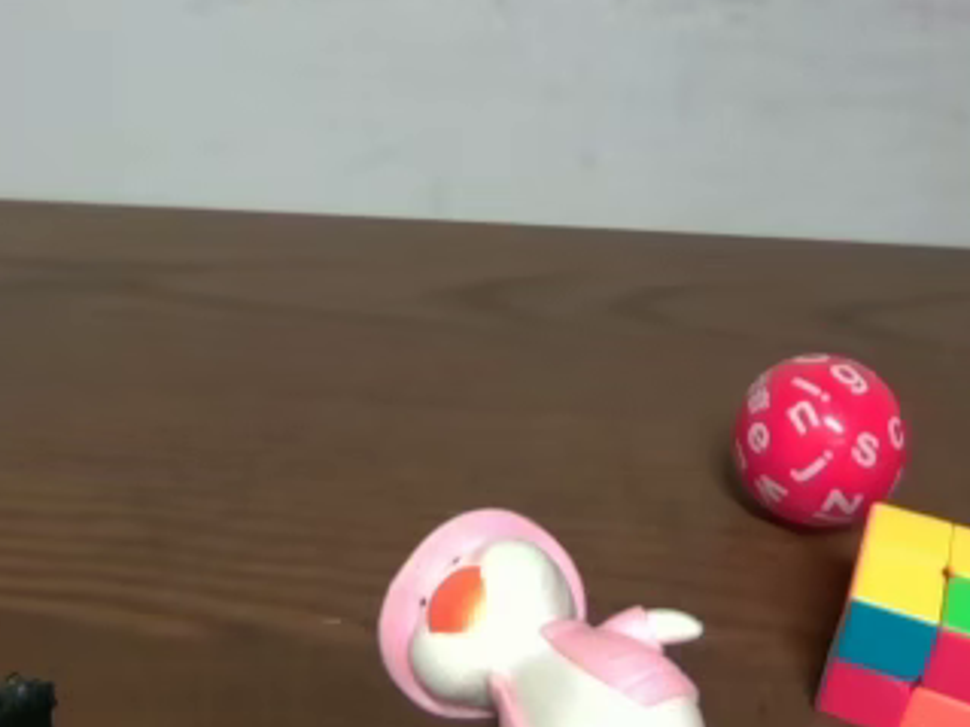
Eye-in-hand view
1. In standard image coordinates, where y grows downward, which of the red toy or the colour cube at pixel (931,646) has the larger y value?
The colour cube.
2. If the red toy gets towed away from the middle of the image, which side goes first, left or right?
Right.
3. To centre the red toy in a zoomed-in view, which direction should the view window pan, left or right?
Right.
